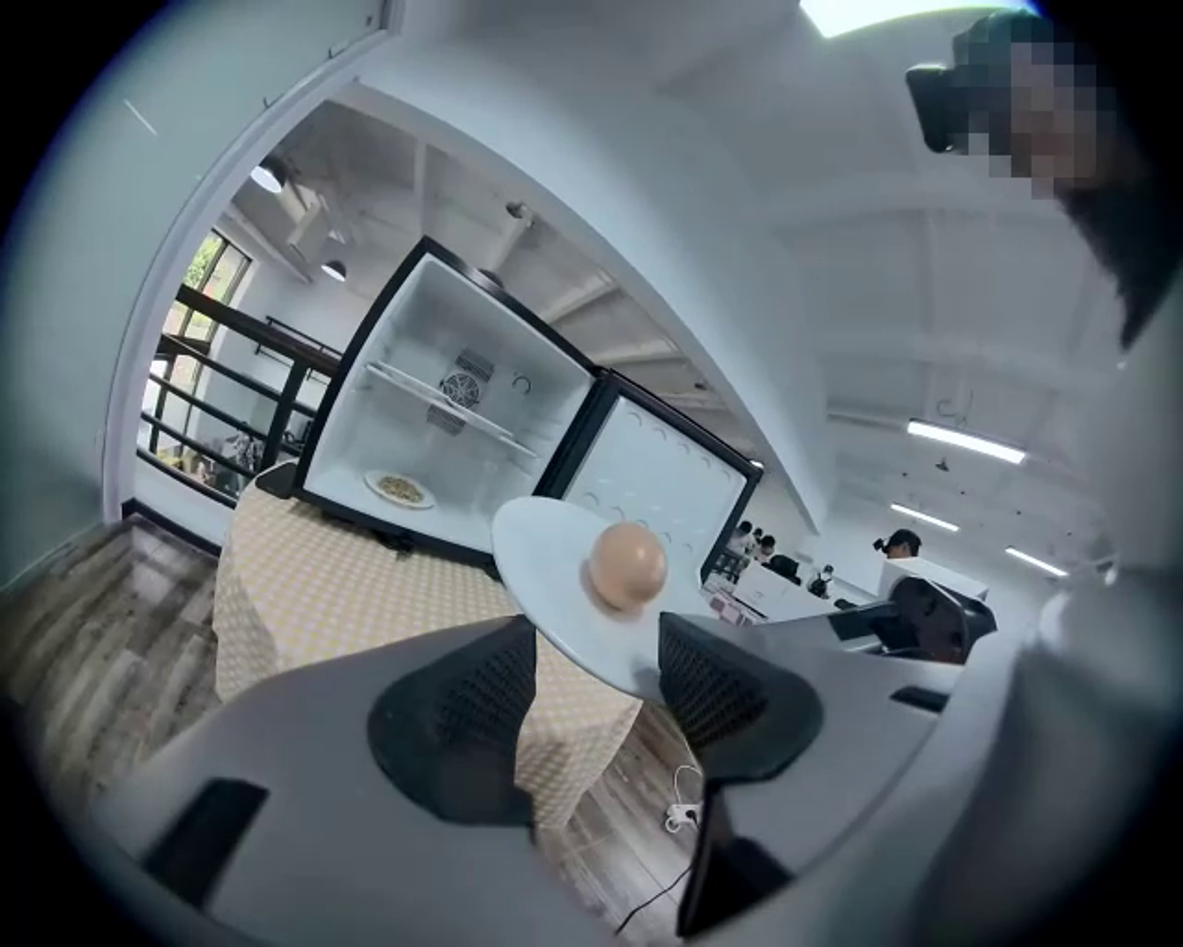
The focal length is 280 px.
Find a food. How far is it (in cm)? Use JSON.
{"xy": [623, 563], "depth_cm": 11.9}
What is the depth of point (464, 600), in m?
0.420
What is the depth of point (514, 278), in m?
3.798
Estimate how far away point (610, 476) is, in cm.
53.2
